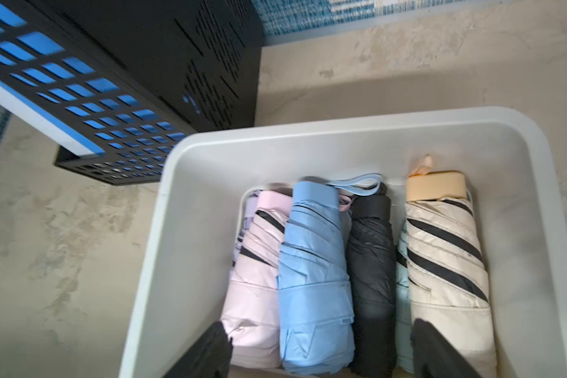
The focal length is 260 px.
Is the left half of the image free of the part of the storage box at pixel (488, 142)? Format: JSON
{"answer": "yes"}

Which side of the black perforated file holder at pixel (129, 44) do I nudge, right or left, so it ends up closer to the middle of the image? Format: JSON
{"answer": "left"}

